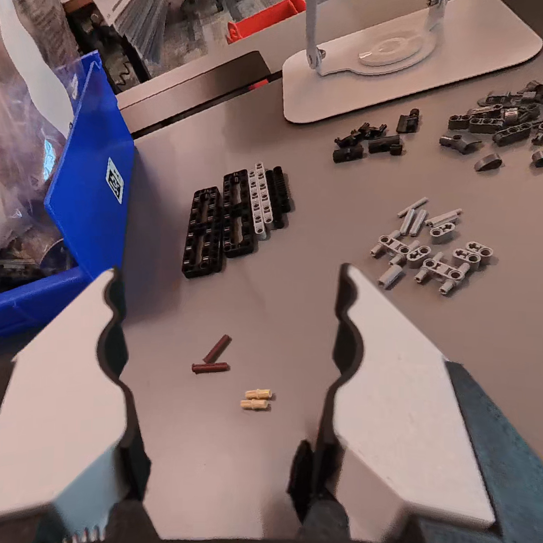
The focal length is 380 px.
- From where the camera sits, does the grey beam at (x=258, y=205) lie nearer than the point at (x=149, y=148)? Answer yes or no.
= Yes.
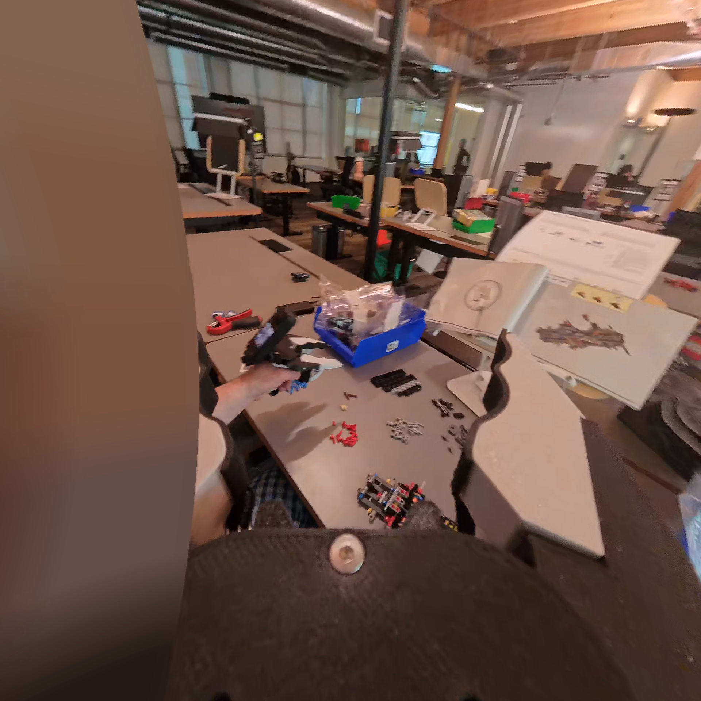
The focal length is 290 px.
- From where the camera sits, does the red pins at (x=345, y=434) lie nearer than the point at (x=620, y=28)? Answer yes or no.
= Yes.
